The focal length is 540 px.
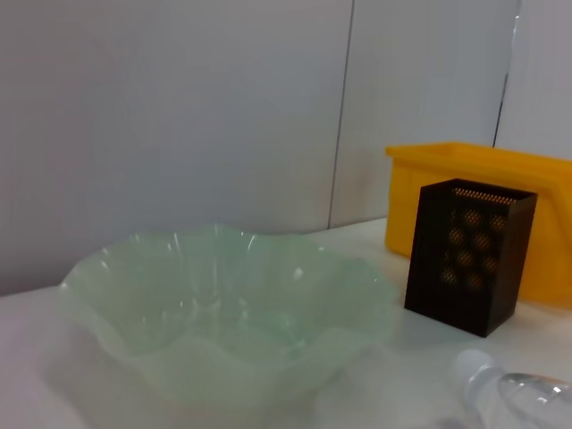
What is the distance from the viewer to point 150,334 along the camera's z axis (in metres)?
0.386

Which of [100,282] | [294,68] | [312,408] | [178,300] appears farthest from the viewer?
[294,68]

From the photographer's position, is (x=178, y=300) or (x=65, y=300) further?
(x=178, y=300)

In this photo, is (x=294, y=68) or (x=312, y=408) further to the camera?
(x=294, y=68)

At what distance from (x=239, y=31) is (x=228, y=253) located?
0.226 meters

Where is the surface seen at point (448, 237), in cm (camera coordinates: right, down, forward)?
(13.4, 1.6, 43.6)

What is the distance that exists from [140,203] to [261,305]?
0.526ft

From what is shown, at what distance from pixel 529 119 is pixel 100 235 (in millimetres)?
715

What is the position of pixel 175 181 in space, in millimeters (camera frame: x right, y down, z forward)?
(-101, -34, 529)

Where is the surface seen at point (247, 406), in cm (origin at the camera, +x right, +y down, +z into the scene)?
(-1.8, 10.4, 30.1)

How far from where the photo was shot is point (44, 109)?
433 mm

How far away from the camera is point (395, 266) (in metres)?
0.574

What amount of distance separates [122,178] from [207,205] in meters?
0.098

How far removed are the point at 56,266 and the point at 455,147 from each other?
18.32 inches

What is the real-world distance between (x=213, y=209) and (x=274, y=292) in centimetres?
15.8

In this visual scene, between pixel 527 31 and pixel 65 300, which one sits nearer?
pixel 65 300

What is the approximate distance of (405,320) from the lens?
0.449 meters

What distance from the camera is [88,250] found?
49.2 centimetres

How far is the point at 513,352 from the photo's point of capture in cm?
41.2

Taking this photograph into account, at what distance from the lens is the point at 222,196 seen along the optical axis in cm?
57.1

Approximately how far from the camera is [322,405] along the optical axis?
12.94 inches

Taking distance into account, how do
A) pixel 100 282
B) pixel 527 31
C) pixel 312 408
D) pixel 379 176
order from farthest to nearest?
1. pixel 527 31
2. pixel 379 176
3. pixel 100 282
4. pixel 312 408

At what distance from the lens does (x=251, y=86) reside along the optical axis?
1.835 ft
